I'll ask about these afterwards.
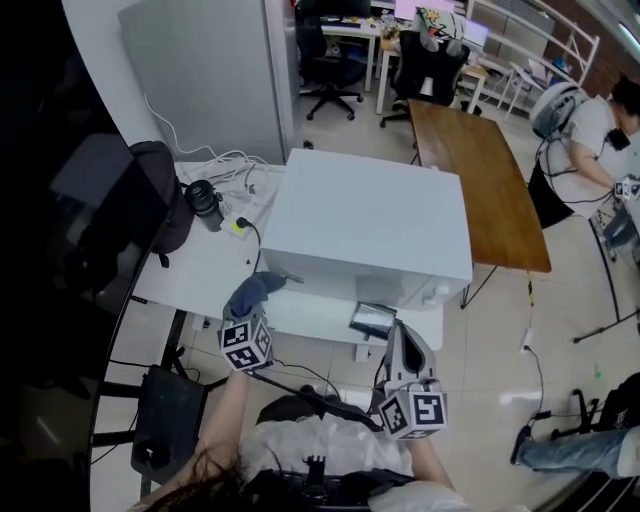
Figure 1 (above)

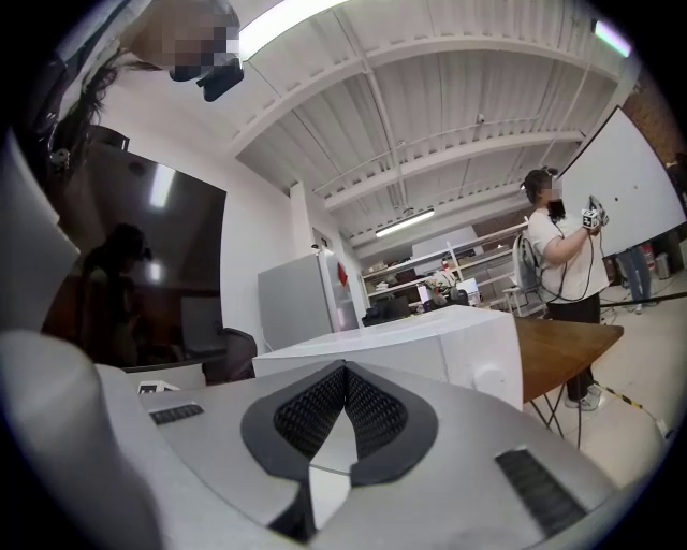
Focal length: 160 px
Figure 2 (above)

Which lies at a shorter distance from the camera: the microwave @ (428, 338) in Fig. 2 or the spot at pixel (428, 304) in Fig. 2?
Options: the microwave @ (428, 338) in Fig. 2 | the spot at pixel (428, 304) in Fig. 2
the microwave @ (428, 338) in Fig. 2
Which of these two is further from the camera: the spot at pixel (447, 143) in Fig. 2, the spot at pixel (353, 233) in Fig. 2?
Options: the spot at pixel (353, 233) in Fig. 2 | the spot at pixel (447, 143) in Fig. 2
the spot at pixel (353, 233) in Fig. 2
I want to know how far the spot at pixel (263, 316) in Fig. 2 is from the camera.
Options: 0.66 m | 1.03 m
1.03 m
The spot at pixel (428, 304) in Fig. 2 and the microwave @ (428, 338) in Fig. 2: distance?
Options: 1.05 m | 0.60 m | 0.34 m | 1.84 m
1.84 m
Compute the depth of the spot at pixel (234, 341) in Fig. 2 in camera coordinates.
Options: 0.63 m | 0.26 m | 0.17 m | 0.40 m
0.63 m
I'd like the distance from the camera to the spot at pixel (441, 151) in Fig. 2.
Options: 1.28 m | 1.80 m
1.80 m
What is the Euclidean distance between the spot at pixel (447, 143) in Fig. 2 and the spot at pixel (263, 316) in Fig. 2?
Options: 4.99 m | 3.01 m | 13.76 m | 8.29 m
3.01 m
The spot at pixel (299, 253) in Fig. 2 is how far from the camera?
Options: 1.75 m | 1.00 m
1.75 m
